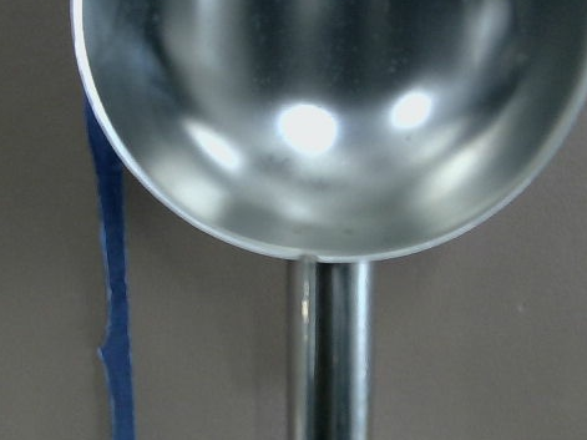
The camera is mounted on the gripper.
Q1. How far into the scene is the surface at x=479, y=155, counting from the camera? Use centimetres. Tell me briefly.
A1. The surface at x=479, y=155 sits 12.9 centimetres from the camera.

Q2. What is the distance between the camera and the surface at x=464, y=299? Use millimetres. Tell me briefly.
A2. Seen from the camera, the surface at x=464, y=299 lies at a depth of 176 millimetres.

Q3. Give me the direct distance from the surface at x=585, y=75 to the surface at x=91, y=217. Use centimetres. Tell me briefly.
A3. The 3D distance between the surface at x=585, y=75 and the surface at x=91, y=217 comes to 13.0 centimetres.

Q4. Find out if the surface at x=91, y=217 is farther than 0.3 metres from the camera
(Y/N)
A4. N

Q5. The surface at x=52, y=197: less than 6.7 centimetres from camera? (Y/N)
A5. N

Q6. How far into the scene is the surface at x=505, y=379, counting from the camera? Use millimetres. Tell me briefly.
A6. From the lens, the surface at x=505, y=379 is about 184 millimetres away.

